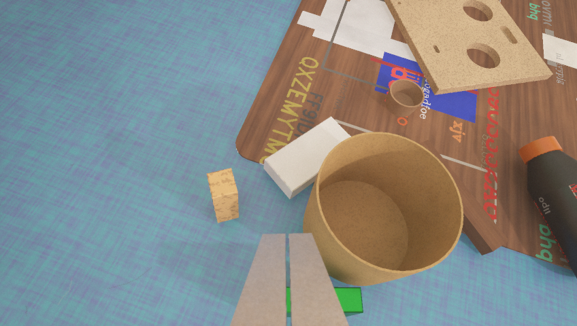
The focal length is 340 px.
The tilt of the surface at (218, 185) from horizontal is 0°.
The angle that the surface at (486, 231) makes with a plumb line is 90°.
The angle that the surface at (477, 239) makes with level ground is 90°.
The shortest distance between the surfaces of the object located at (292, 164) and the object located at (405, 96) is 6.3 centimetres.
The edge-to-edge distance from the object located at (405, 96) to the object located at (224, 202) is 17.4 centimetres.
